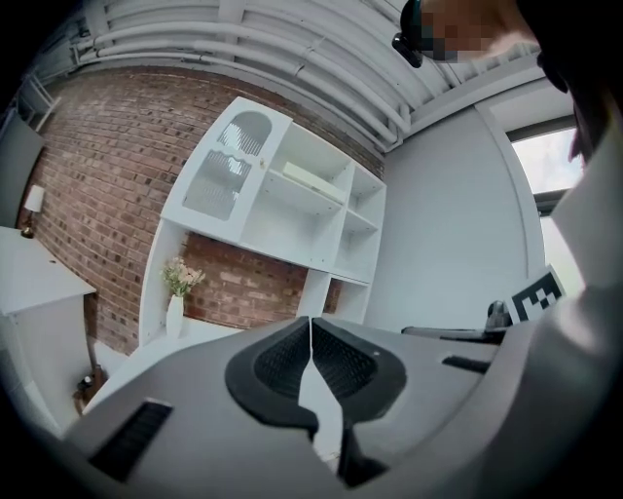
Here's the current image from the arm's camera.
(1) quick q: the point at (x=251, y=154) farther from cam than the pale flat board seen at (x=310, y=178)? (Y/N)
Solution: N
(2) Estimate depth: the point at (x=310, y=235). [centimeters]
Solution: 88.8 centimeters from the camera.
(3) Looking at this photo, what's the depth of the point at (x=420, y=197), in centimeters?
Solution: 101.5 centimeters.
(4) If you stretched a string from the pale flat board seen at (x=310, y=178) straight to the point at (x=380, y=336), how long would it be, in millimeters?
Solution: Roughly 658 millimeters.
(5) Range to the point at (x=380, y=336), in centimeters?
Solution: It's roughly 7.2 centimeters from the lens.
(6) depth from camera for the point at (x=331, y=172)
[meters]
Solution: Depth: 0.916 meters.
